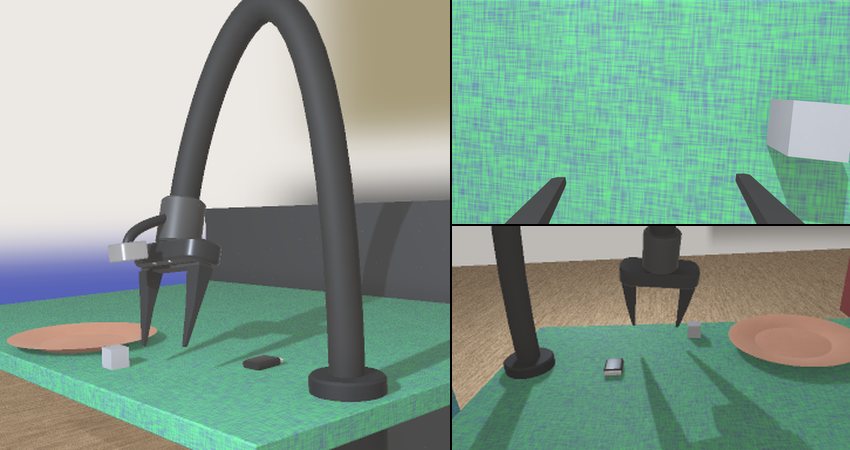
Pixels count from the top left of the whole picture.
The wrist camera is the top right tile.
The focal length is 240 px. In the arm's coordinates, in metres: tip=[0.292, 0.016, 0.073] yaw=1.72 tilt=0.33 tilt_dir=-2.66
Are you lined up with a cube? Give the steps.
Cube: pixel (810, 129)
Spot straight below the gripper: (657, 158)
Offset right in the picture ~ 0.077 m
Offset up in the picture ~ 0.022 m
Picture right, in the arm's axes = (cos(yaw), sin(yaw)) = (cos(1.72), sin(1.72)) = (-0.149, 0.989)
Picture up, in the arm's axes = (-sin(yaw), cos(yaw)) = (-0.989, -0.149)
Move = offset right * picture right + offset up * picture up = 0.077 * (-0.149, 0.989) + 0.022 * (-0.989, -0.149) = (-0.033, 0.073) m
Goal = tip + move = (0.292, 0.016) + (-0.033, 0.073) = (0.259, 0.089) m
Length of the move = sqrt((-0.033)**2 + 0.073**2) = 0.080 m
Lined up (within 0.02 m)? 0.080 >= 0.02, so no
